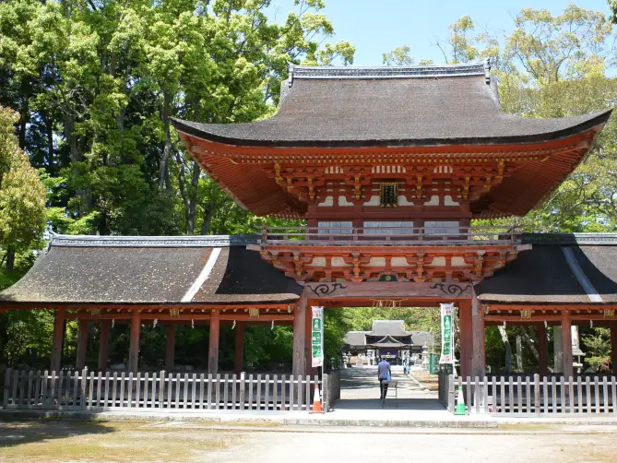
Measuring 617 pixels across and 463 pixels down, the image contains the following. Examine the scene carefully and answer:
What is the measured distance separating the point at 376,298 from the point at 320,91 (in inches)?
305

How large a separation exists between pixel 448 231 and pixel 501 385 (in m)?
4.29

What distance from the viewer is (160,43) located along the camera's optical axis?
28104 mm

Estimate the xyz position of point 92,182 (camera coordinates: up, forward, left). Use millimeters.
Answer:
(2178, 26611, 9554)

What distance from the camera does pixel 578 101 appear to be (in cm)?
2487

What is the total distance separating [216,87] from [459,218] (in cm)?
1657

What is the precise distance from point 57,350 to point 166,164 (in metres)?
15.7

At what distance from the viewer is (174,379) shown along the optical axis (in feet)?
51.7

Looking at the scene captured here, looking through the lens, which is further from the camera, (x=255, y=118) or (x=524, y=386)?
(x=255, y=118)

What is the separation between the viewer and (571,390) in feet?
46.2

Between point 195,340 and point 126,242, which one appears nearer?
point 126,242

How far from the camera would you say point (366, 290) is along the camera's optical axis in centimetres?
1569

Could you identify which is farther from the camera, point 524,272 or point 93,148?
point 93,148

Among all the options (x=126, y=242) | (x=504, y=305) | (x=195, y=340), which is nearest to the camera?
(x=504, y=305)

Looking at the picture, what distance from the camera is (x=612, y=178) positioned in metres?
23.2

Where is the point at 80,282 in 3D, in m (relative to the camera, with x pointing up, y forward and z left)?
(-1.43, 16.56, 6.30)

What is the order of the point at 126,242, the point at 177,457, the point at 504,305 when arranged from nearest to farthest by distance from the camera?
the point at 177,457
the point at 504,305
the point at 126,242

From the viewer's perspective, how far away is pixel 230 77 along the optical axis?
29.0 meters

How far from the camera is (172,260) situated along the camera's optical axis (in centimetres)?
1778

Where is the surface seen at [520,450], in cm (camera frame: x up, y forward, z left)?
(-400, 1034, -387)

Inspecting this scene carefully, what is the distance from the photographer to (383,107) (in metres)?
18.2

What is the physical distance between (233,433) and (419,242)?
21.1ft

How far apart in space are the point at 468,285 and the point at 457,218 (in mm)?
1887
